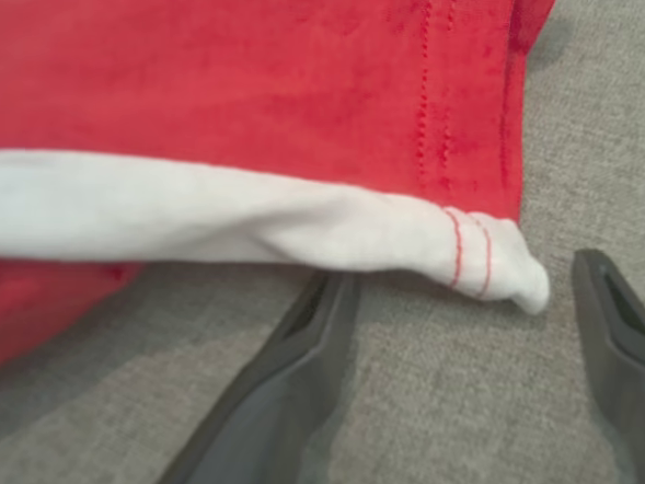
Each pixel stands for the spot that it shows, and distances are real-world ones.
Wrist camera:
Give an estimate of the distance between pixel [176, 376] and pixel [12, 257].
3.1 cm
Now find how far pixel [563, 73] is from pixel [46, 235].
10.9 cm
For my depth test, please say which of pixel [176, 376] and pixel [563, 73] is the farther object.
pixel [563, 73]
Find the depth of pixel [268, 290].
10.4 cm
